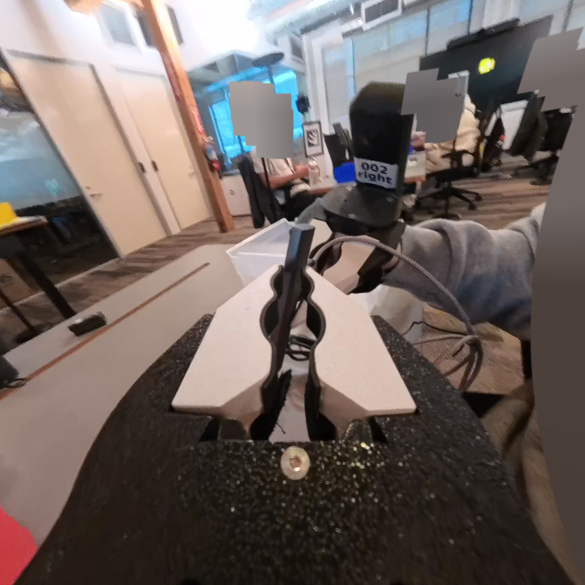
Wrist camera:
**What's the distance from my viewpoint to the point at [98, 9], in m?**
Looks like 3.265 metres.

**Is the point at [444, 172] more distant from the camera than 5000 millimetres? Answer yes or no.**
no

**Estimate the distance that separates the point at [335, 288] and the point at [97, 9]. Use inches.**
approx 218.4 inches

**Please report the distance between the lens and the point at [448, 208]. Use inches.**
The camera is 114.7 inches from the point at [448, 208].

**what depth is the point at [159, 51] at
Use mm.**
I'd estimate 2890 millimetres.

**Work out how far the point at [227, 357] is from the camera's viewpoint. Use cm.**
Roughly 7.7 centimetres.

